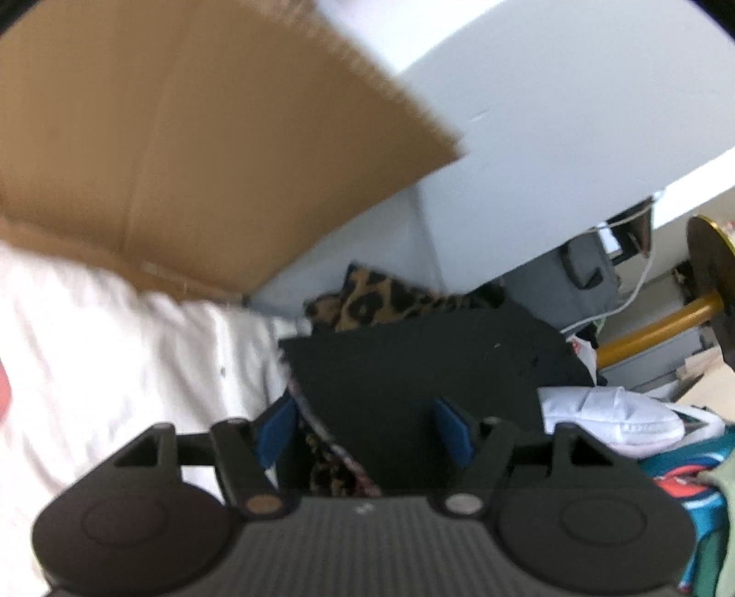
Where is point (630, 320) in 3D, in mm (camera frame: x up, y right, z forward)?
(15, 1745, 1740)

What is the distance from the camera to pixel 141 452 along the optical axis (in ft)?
0.228

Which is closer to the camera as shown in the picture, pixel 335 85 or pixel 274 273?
pixel 335 85

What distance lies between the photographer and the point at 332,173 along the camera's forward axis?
0.497 ft

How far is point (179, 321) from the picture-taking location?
0.198 metres

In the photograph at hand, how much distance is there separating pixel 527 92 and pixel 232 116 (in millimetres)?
156

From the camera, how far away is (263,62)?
0.094m

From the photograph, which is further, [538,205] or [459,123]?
[538,205]

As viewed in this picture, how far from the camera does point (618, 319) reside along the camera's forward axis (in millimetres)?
1798

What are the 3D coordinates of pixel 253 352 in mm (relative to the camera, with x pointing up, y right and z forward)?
(-22, -80, 233)

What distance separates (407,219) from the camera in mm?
230

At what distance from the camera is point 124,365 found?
0.161 meters

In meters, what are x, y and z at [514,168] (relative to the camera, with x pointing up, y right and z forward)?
(0.104, 0.101, 0.197)

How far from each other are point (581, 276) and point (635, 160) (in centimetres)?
38.9

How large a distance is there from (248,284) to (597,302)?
0.632 meters

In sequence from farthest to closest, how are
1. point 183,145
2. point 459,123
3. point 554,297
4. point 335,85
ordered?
1. point 554,297
2. point 459,123
3. point 183,145
4. point 335,85

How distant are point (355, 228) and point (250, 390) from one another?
13.2cm

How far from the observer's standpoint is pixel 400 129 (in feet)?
0.411

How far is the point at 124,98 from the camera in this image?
0.095m

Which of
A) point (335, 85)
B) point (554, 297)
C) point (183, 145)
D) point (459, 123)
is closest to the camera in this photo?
point (335, 85)

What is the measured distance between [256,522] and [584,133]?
0.261 metres

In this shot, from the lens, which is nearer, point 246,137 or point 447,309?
point 246,137

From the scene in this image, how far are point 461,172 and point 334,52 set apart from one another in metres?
0.130
